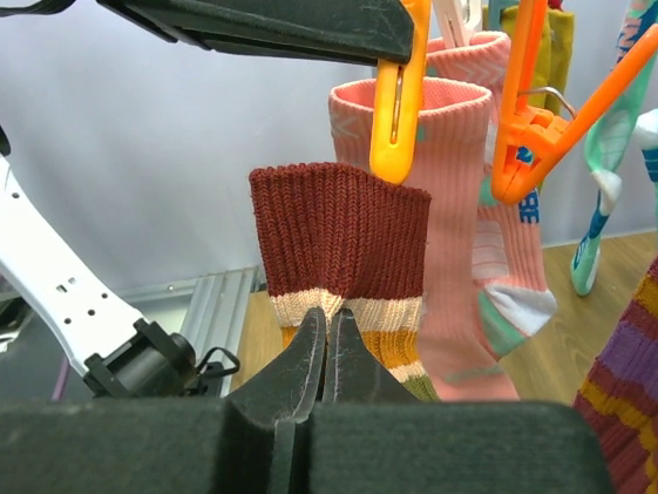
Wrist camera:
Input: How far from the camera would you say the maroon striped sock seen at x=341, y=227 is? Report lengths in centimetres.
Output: 14.2
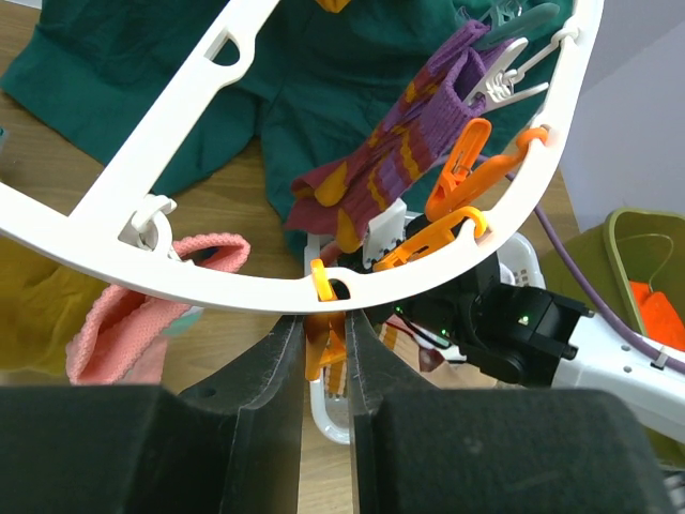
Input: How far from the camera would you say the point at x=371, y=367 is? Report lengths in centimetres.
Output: 9.0
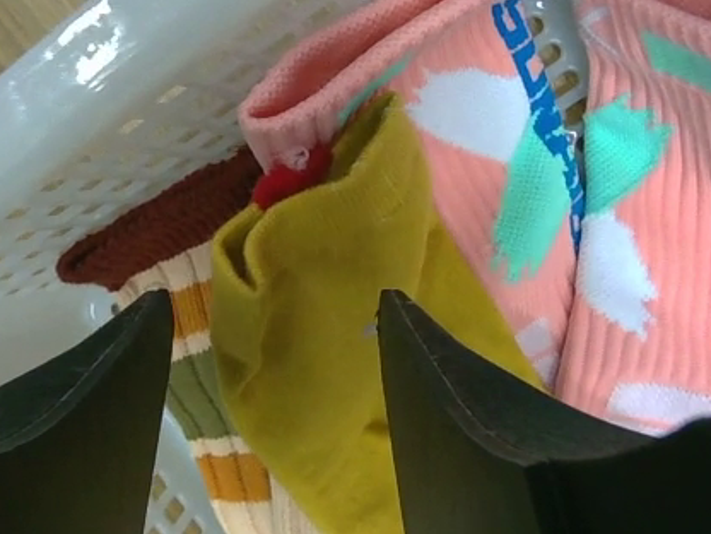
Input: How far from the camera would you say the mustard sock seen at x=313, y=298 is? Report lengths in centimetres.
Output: 14.8
